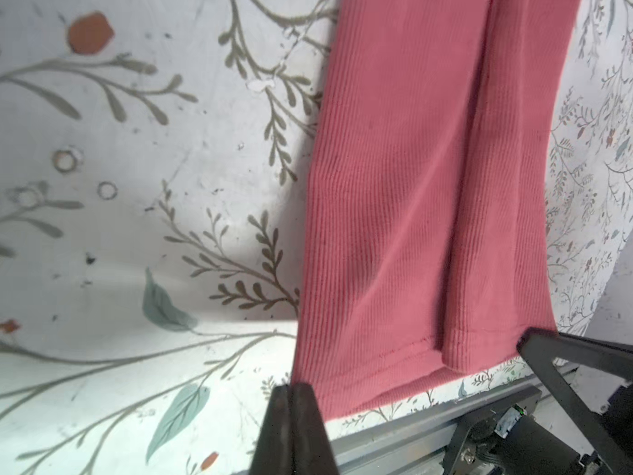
<question>The spot at pixel <447, 138> closer than 200 mm to the lens?</question>
<answer>Yes</answer>
<question>Which of these is closer to the viewer: the spot at pixel <372, 168> or the grey aluminium rail @ <403, 433>?</question>
<answer>The spot at pixel <372, 168></answer>
<question>What's the distance to the spot at pixel <123, 150> from the camera position? Report lengths in mm.</question>
<answer>83 mm</answer>
<question>Judging by depth only, is the spot at pixel <417, 173> nearer to the viewer than the spot at pixel <227, 108>?</question>
<answer>No</answer>
<question>Guess how far the spot at pixel <52, 37> is from the lens. Report lengths in mm.</question>
<answer>67 mm</answer>
<question>Less than 70 mm between the lens and the spot at pixel <227, 394>?</question>
<answer>No</answer>
<question>How far from the spot at pixel <52, 37> is the grey aluminium rail @ <403, 433>? Report lengths in mm.</question>
<answer>283 mm</answer>
